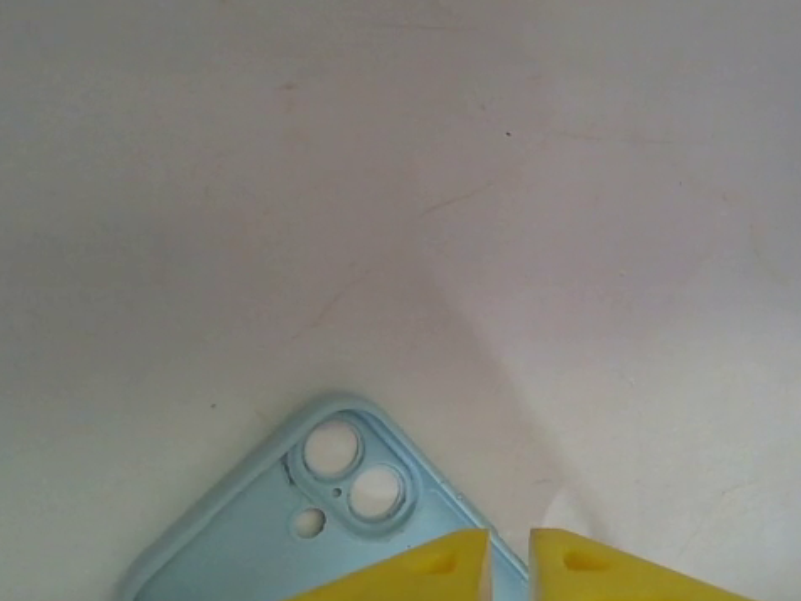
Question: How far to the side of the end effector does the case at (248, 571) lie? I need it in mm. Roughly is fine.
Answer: left: 62

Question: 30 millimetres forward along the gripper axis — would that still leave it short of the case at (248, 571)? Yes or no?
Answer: yes

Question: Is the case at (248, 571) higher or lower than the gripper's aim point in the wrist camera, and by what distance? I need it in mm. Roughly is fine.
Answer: down: 52

